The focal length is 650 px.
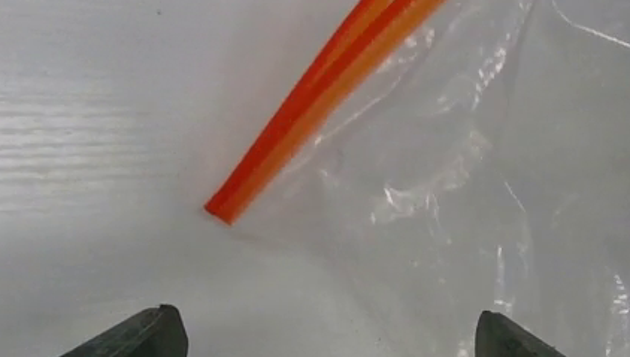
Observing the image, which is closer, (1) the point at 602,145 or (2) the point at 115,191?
(2) the point at 115,191

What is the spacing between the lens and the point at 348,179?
30.7 centimetres

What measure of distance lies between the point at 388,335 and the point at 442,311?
0.111 feet

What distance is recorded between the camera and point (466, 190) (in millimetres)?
334

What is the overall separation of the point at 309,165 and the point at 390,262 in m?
0.063

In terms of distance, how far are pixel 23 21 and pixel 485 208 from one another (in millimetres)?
229

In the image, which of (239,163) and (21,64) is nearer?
(21,64)

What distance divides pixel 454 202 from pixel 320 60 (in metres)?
0.103

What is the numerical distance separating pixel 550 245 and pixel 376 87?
13.9 centimetres

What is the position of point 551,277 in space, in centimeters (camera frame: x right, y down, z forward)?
(13.5, 5.6, 35.9)

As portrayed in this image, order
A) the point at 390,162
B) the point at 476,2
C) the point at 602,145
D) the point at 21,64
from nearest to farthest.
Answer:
the point at 21,64 → the point at 390,162 → the point at 476,2 → the point at 602,145

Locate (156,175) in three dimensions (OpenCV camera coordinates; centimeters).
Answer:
(-6.4, -0.1, 26.9)

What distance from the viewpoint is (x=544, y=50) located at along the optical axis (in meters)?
0.360

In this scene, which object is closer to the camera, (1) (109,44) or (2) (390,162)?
(1) (109,44)

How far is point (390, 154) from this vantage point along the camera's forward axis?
31.6 centimetres

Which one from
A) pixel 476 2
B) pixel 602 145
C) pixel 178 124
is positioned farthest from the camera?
pixel 602 145

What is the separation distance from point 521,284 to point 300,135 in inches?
6.20

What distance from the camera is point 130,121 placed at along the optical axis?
265 millimetres

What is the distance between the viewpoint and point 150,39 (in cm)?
27.1

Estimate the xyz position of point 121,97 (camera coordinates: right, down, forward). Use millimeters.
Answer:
(-76, -31, 265)

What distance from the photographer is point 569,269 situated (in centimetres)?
36.5

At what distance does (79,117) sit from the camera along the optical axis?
0.257 metres

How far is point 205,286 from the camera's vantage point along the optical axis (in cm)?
27.4
